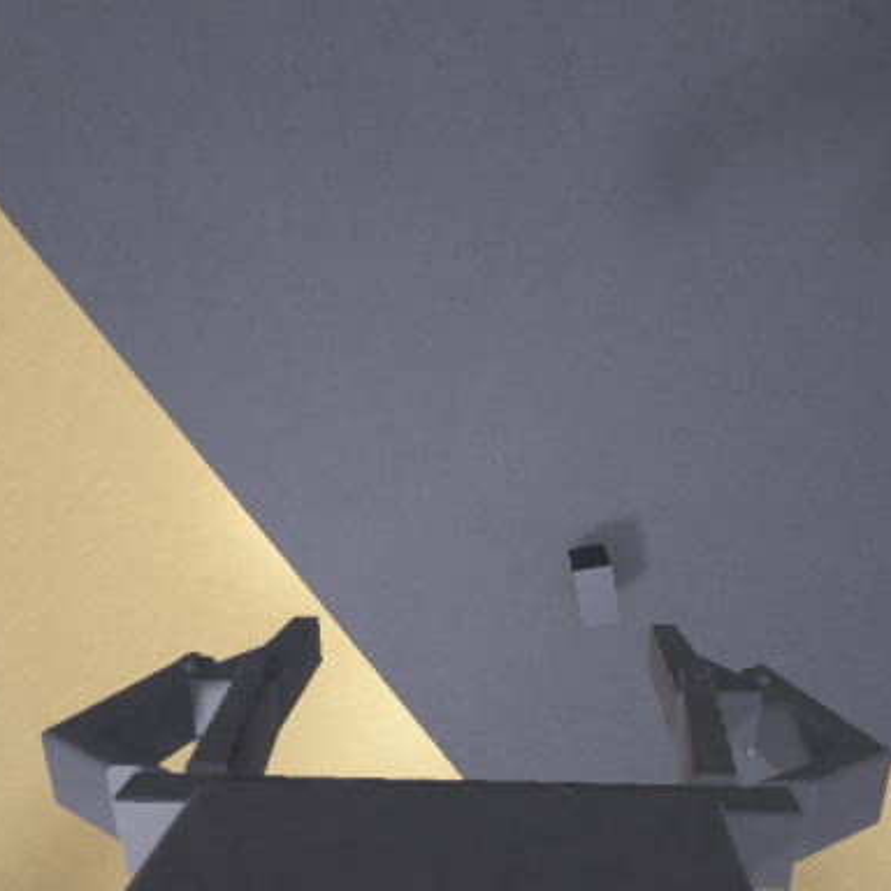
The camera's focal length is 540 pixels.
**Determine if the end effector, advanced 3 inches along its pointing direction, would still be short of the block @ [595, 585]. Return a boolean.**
true

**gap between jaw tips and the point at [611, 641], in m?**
0.230

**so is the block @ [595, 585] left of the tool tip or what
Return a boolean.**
false

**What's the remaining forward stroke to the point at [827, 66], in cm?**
18.5

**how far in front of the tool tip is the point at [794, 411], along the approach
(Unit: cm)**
18.6

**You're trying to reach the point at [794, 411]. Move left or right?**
right

